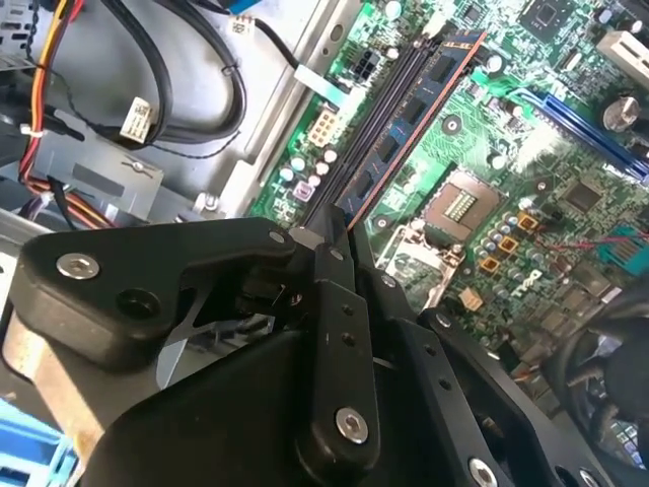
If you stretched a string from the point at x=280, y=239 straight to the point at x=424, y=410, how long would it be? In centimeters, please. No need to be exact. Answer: 6
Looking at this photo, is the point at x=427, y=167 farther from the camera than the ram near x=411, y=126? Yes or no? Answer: Yes.
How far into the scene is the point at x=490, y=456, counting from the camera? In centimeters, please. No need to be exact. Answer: 7
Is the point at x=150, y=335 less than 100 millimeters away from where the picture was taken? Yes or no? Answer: Yes.
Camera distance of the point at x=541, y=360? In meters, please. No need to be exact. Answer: 0.28
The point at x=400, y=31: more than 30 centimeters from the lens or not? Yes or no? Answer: No.
